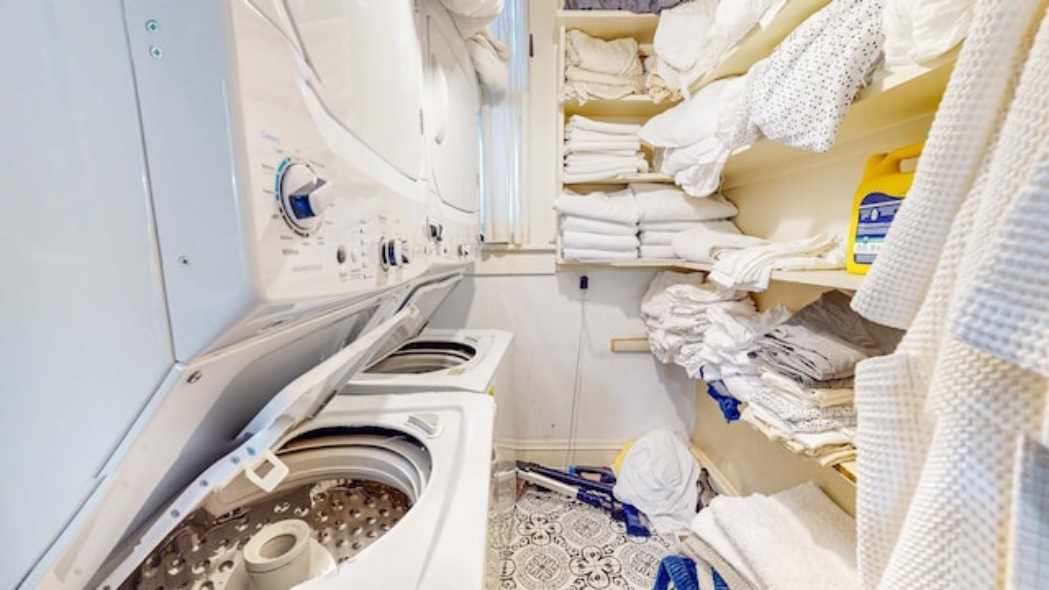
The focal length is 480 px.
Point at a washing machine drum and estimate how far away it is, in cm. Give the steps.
Location: (423, 358)
Endpoints: (366, 369), (476, 349)
Span in pixels = sqrt((476 - 366)**2 + (369 - 349)**2) = 112 px
Actual span ~ 35.4 cm
Depth = focal length * actual span / span in pixels = 480 * 35.4 / 112 = 151.7 cm
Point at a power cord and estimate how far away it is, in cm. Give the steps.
Location: (577, 371)
Endpoints: (569, 467), (585, 276)
Span in pixels = sqrt((585 - 569)**2 + (467 - 276)**2) = 192 px
Actual span ~ 82.1 cm
Depth = focal length * actual span / span in pixels = 480 * 82.1 / 192 = 205.2 cm
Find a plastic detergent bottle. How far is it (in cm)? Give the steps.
Location: (877, 204)
Endpoints: (851, 271), (900, 148)
Span in pixels = sqrt((900 - 851)**2 + (271 - 148)**2) = 132 px
Actual span ~ 25.8 cm
Depth = focal length * actual span / span in pixels = 480 * 25.8 / 132 = 93.8 cm
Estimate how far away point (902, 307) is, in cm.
62.1
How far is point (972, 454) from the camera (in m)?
0.540
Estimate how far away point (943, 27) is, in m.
0.731
